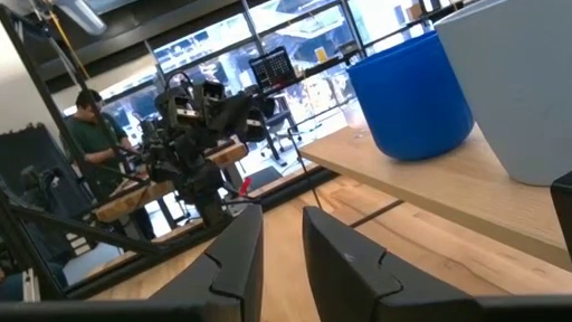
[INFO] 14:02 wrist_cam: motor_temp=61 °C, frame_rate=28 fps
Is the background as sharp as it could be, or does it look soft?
The background looks soft and a little blurry.
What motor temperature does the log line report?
61 °C
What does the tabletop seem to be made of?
It seems to be made of light-coloured wood.
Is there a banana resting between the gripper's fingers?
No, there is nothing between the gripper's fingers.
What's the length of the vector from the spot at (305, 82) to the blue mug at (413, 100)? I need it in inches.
approx. 171.5 inches
